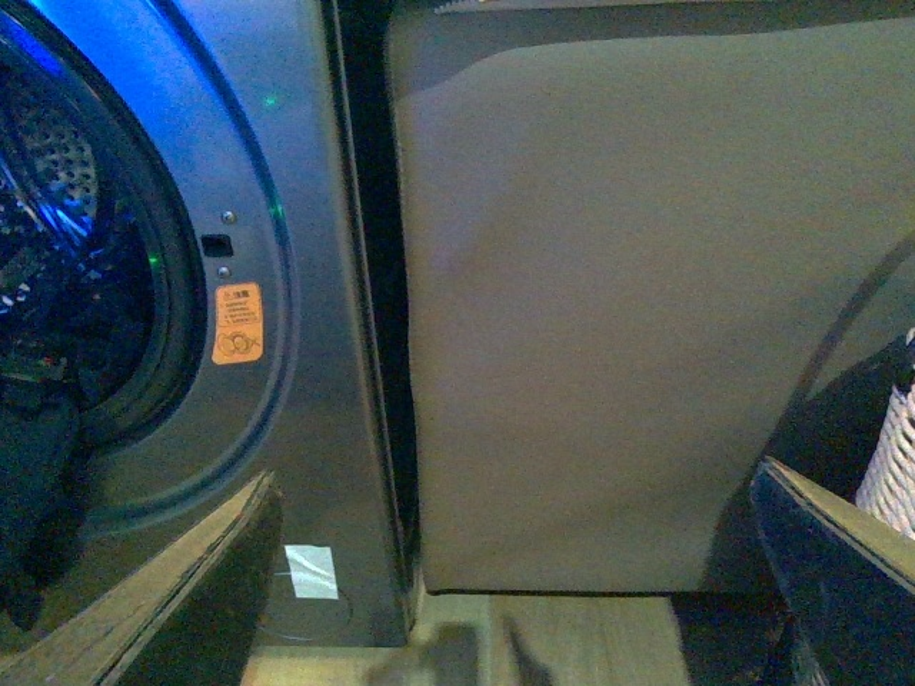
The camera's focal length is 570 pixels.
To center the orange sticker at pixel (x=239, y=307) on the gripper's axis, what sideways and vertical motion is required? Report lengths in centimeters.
You'd move 16.2 cm left and 10.4 cm down.
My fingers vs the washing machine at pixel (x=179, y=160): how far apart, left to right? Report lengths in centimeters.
About 17.8 cm left.
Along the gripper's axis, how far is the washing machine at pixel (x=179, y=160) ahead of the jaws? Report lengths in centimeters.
Around 27.8 cm to go.
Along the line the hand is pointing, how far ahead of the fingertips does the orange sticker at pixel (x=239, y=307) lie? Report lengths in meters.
Roughly 0.282 m.
